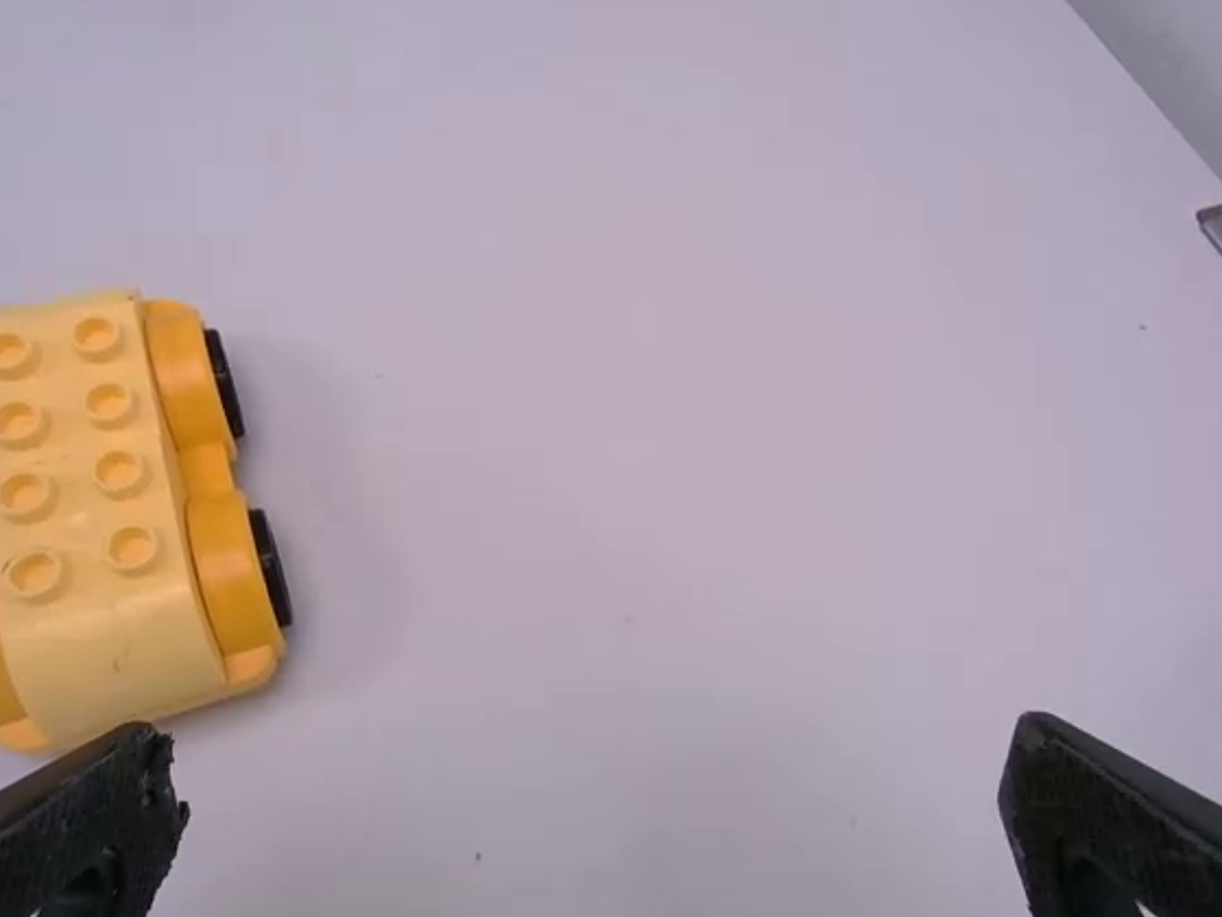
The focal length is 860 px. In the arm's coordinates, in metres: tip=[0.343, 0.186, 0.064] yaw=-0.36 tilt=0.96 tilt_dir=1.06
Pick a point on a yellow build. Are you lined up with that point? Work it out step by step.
Yellow build: at (116, 594)
Going straight down, the gripper lands at: (493, 838)
Offset right in the image ≈ -0.073 m
Offset up in the image ≈ 0.035 m
Image right, in the arm's axes = (cos(yaw), sin(yaw)) = (cos(-0.36), sin(-0.36)) = (0.936, -0.352)
Image up, in the arm's axes = (-sin(yaw), cos(yaw)) = (0.352, 0.936)
Move = offset right · image right + offset up · image up = -0.073 · (0.936, -0.352) + 0.035 · (0.352, 0.936) = (-0.056, 0.058) m
Goal = tip + move = (0.343, 0.186) + (-0.056, 0.058) = (0.287, 0.244) m
Length of the move = √((-0.056)² + 0.058²) = 0.081 m
Lined up (within 0.02 m)? 0.081 ≥ 0.02, so no
